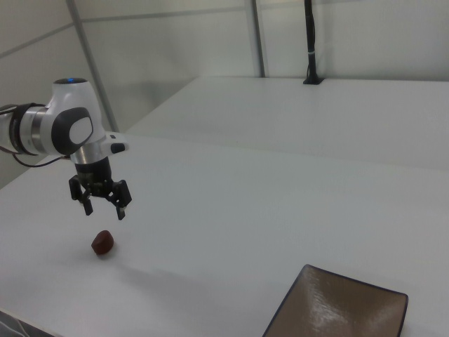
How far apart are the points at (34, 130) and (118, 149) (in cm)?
20.0
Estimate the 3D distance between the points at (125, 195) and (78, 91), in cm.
27.4
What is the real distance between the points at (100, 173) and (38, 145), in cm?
17.3
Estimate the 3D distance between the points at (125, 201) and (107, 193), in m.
0.048
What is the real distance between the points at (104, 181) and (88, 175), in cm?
4.5
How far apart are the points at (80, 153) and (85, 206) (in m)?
0.180
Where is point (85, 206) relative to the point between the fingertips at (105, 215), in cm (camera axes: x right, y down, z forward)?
-4.6, -2.2, -0.8
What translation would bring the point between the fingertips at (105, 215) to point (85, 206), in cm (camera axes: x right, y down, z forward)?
-4.8, -2.2, -0.8
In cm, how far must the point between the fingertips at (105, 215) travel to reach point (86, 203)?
5.4
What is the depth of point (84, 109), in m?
0.880
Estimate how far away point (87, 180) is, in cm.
97.4
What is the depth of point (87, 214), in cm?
106.8
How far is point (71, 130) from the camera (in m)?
0.828
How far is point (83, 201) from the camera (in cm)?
104.9
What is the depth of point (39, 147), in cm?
83.6
